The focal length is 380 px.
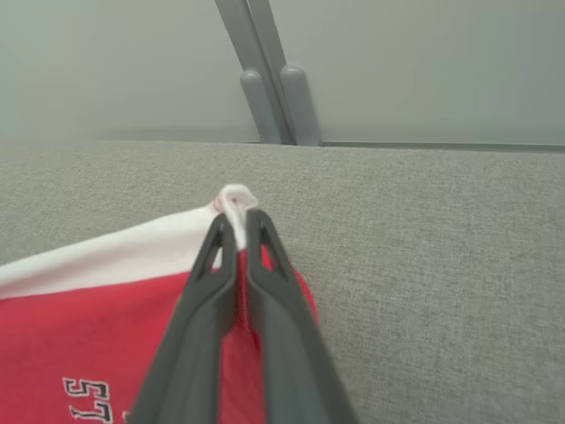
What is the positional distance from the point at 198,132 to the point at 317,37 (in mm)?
321

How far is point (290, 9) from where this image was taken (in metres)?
0.48

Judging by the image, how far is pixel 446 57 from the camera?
0.49 m

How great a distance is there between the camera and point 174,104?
0.69 meters

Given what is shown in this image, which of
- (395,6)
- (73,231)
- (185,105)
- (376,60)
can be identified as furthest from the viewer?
(185,105)

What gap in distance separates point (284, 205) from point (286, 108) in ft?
1.38

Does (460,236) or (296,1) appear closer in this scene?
(460,236)

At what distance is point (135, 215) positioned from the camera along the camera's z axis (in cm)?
26.8

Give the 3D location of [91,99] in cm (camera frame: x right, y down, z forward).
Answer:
(-39.8, -23.6, 73.5)

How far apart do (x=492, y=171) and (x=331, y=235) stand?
10.1cm

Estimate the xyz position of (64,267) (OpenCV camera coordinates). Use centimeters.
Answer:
(-11.5, 3.0, 18.7)

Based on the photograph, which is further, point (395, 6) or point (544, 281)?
point (395, 6)

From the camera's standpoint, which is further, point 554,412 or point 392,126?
point 392,126

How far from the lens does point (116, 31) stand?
22.62 inches

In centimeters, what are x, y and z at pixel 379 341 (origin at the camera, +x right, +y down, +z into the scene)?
(4.3, 5.9, 18.3)

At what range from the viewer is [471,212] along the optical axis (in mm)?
219

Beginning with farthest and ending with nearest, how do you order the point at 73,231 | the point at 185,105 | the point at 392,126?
the point at 185,105 > the point at 392,126 > the point at 73,231

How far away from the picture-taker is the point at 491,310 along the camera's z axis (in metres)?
0.18

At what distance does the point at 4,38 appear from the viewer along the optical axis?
645 mm

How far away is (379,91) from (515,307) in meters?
0.43

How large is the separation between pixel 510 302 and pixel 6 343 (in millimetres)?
245

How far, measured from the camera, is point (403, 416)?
0.16m

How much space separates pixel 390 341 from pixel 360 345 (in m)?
0.01
